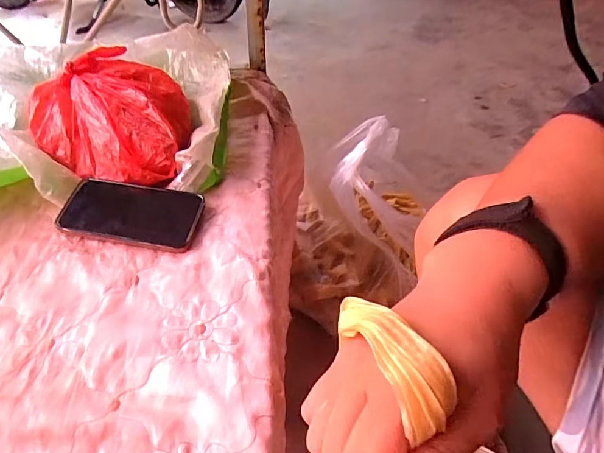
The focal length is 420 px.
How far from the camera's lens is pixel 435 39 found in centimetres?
164.3

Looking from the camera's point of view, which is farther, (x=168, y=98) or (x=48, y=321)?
(x=168, y=98)

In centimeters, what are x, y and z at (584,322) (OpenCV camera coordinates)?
(22.8, 7.8, 36.0)

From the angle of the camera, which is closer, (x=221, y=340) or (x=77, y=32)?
(x=221, y=340)

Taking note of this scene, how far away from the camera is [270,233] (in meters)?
0.47

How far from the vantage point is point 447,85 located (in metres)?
1.42

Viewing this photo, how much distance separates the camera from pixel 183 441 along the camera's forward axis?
317 mm

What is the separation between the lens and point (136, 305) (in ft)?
1.31

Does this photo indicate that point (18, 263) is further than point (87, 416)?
Yes

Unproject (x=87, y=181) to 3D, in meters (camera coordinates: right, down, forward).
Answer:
(-0.260, -0.054, 0.488)

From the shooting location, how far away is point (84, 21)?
62.72 inches

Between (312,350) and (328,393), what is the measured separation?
542 millimetres

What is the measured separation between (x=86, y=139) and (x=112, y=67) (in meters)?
0.12

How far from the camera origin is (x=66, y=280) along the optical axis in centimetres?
41.8

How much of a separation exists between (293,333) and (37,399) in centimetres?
45.9

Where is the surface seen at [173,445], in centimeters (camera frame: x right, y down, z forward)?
(-9.9, 16.8, 31.4)

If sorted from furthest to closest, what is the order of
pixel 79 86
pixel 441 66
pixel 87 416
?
pixel 441 66
pixel 79 86
pixel 87 416

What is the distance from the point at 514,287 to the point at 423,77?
1.33 metres

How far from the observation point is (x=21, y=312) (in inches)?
15.48

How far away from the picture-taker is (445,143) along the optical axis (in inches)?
47.41

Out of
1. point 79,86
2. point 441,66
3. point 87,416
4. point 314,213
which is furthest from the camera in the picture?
point 441,66

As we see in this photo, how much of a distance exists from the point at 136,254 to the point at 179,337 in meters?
0.12

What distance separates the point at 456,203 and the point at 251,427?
0.26 metres
